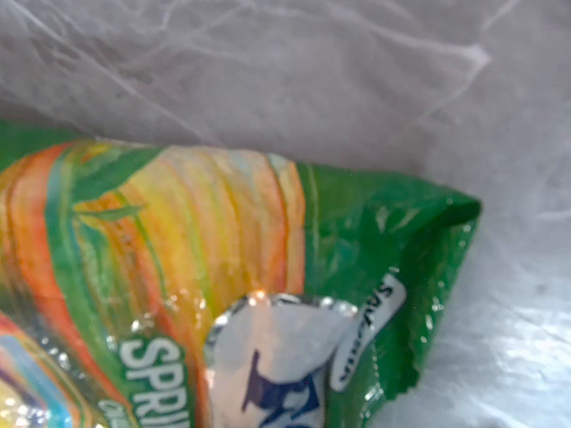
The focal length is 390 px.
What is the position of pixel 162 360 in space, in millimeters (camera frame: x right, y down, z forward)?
(-22, 25, 67)

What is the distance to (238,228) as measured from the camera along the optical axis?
6.6 cm

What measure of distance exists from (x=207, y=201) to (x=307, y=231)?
1.8 cm

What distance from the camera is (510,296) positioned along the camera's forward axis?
0.076 meters

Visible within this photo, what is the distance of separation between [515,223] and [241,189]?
1.99 inches

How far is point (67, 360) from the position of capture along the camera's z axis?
0.069 metres

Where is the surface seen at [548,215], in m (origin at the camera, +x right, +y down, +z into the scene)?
(0.047, 0.001, 0.071)

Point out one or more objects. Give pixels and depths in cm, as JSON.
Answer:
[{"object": "yellow-green shiny plastic candy packet", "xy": [25, 279], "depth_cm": 6.8}]

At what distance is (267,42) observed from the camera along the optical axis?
0.076 meters

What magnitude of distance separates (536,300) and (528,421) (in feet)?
0.092

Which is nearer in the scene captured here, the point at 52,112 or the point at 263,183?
the point at 263,183

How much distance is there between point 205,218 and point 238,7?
0.038 m

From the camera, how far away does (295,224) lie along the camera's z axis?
0.066 metres

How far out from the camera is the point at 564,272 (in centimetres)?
7.3

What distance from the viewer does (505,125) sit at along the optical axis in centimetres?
6.9

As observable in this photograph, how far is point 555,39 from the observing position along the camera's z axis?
64 mm

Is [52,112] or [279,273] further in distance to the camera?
[52,112]
